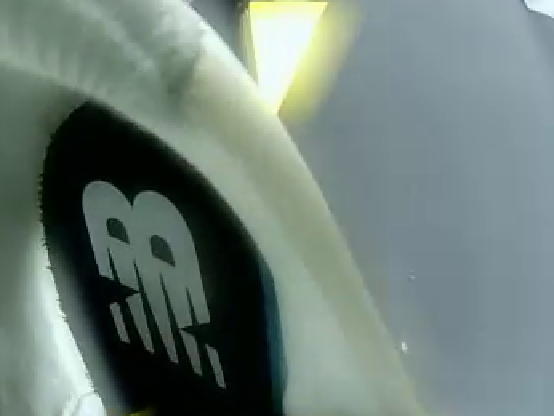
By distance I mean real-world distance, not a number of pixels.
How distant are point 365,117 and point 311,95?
0.071ft

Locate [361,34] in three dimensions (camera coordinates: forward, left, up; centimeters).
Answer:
(12.2, -3.6, 7.2)

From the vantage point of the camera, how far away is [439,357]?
0.13 metres

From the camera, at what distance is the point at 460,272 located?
0.13 m

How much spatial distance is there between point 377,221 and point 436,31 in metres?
0.10

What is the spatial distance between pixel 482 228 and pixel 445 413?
0.291ft

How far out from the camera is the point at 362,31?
4.82 inches

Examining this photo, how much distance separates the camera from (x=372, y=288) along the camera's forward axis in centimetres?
12.2

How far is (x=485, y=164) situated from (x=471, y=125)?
0.057 ft

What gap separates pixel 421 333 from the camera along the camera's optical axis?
0.409ft

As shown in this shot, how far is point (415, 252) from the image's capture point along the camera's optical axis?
0.407 ft

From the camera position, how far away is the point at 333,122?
120mm

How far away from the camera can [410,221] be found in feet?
0.41

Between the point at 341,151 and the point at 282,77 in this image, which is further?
the point at 341,151

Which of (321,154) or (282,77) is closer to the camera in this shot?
(282,77)

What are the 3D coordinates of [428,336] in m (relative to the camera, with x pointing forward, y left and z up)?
(0.125, -0.066, -0.050)

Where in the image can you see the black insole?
(148, 279)
